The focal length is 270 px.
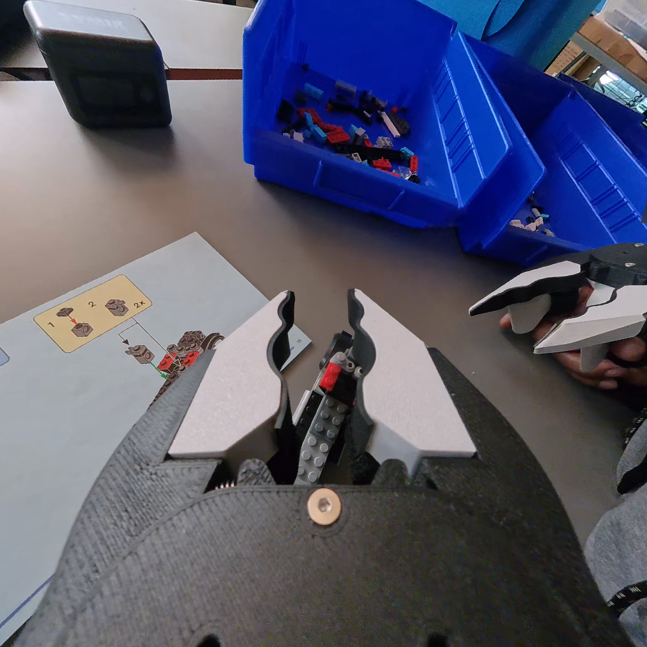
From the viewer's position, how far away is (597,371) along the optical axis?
0.802ft

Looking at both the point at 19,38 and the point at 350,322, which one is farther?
the point at 19,38

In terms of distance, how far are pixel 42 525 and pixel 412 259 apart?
0.313m

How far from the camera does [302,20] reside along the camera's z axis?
0.347 metres

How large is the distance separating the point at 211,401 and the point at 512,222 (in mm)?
437

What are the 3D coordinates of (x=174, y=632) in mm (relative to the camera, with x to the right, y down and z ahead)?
(-21, 43, 38)

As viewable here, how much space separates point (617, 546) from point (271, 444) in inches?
11.81

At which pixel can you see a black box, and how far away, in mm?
(101, 70), 200 mm

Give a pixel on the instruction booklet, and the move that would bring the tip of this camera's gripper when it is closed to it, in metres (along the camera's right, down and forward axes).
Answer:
[105,350], offset (-0.128, 0.032, 0.006)

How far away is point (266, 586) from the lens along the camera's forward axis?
0.041 m

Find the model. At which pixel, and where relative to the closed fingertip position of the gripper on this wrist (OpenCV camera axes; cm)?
(325, 420), offset (0.1, 7.4, 1.0)

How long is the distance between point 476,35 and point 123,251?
0.517 m

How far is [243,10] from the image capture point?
16.19 inches

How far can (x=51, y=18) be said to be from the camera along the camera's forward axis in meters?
0.181

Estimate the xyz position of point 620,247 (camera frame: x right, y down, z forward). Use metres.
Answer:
(0.257, -0.065, 0.235)

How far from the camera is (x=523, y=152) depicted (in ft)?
0.791

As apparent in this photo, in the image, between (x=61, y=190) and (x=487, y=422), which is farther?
(x=61, y=190)

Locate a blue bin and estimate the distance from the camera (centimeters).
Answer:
(350, 196), 24.9 centimeters

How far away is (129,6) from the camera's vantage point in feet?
1.060

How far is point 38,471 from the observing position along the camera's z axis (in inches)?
5.03

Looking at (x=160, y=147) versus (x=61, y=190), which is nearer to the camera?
(x=61, y=190)
